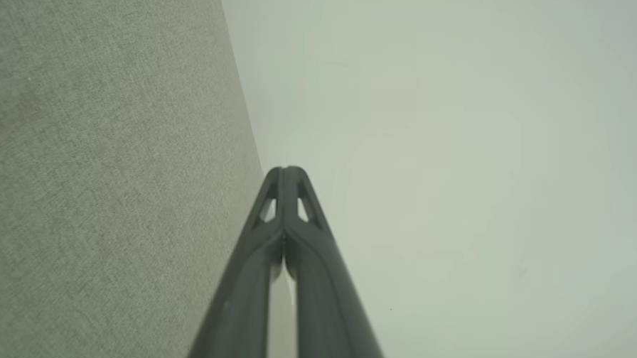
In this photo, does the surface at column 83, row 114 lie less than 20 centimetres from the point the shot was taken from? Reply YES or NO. YES
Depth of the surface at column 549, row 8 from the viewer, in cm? approximately 47.8 centimetres
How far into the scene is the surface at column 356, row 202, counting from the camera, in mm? approximately 668 millimetres
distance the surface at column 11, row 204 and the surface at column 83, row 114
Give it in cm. approximately 4.6 centimetres
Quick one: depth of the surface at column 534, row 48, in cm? approximately 50.7 centimetres
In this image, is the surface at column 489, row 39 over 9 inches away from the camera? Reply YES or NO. YES
